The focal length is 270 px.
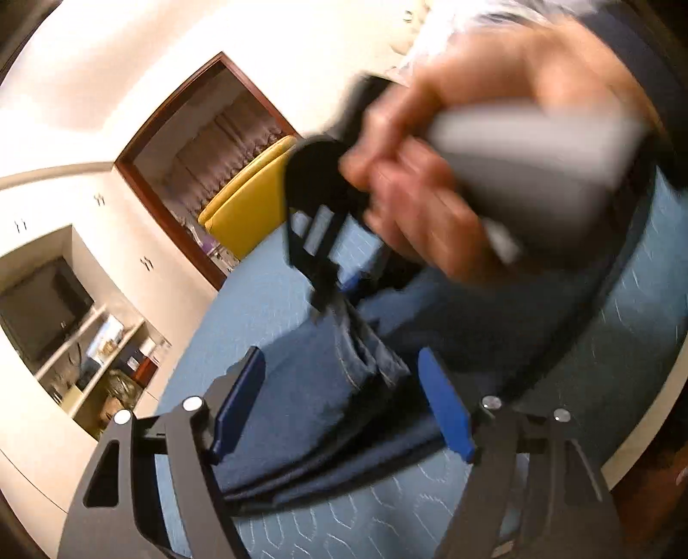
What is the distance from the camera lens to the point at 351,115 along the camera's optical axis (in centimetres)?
10.6

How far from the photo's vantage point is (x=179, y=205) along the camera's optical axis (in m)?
3.387

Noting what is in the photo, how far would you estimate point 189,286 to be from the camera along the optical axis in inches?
86.36

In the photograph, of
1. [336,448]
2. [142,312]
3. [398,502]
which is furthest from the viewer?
[142,312]

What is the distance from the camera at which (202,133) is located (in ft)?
9.821

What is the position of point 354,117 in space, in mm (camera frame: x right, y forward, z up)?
(6, 105, 77)

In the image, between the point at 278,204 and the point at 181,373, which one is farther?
the point at 278,204

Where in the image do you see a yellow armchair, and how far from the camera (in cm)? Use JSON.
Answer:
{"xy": [245, 202], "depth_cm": 151.6}

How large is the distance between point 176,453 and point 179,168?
431.3 cm

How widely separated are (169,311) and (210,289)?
72.1 centimetres

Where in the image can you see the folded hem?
(357,366)

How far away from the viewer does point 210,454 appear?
0.183 feet

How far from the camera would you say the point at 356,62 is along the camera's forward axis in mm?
1749

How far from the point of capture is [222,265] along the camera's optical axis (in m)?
2.740

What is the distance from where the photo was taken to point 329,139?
104 mm

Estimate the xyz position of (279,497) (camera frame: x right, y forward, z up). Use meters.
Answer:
(-0.051, 0.159, -0.172)

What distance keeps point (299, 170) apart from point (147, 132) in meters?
3.233

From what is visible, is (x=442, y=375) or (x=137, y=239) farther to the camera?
(x=137, y=239)

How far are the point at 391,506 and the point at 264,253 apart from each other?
1.161 meters
